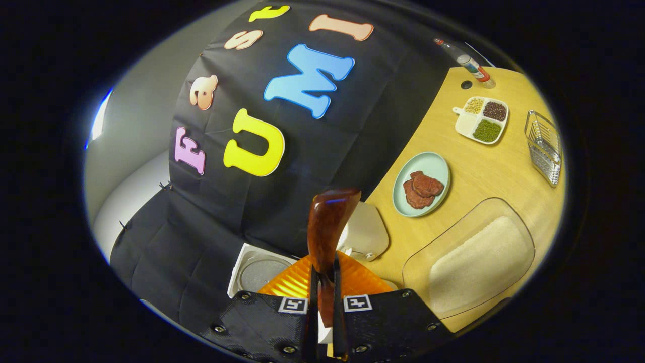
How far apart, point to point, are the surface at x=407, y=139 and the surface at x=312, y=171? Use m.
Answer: Looks like 0.450 metres.
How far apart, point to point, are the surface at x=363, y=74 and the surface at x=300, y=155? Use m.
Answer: Looks like 0.476 metres.
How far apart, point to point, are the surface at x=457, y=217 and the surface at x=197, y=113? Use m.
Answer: Looks like 1.166 metres.
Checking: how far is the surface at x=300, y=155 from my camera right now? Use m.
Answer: Looks like 0.685 metres.
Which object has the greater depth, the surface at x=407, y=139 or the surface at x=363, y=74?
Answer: The surface at x=407, y=139 lies farther out.
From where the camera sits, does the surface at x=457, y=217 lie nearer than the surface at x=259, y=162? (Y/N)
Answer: Y
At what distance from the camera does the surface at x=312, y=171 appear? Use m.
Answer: Approximately 0.718 metres.
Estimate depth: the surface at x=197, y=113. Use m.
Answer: Its depth is about 0.592 metres.
